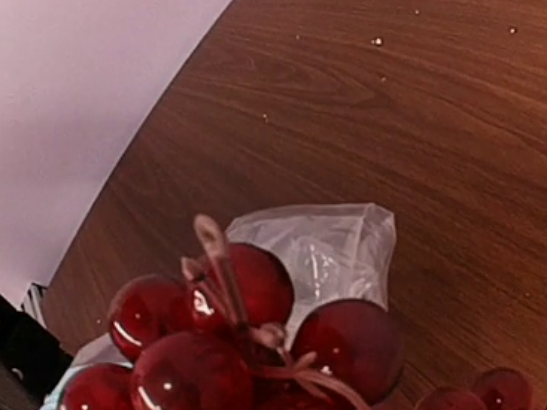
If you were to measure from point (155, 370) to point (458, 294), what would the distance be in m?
0.262

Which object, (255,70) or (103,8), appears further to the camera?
(103,8)

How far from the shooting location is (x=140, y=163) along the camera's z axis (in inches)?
27.06

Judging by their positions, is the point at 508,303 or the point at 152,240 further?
the point at 152,240

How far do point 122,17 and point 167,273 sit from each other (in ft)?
1.367

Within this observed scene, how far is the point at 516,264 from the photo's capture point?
284 mm

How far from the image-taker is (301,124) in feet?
1.595

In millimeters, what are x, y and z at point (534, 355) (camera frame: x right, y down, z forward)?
(147, 85, 252)

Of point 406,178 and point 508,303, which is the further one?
point 406,178

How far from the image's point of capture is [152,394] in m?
0.080

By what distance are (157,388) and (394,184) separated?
1.056ft

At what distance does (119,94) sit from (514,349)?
66.8cm

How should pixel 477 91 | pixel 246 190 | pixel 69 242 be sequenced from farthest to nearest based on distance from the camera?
pixel 69 242 → pixel 246 190 → pixel 477 91

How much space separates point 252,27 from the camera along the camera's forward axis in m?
0.655

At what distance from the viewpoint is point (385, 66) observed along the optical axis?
0.445 meters

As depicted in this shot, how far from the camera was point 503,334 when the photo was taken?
27.1 cm

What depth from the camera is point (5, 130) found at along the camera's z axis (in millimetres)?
679

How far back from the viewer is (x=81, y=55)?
70.2 cm

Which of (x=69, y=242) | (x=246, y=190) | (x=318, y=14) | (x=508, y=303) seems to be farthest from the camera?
(x=69, y=242)

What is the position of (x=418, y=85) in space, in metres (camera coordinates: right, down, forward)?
(0.119, -0.102, 0.407)

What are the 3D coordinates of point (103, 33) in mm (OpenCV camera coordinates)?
(-260, -257, 707)

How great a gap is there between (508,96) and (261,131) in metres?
0.261

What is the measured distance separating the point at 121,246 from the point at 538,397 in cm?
51.9
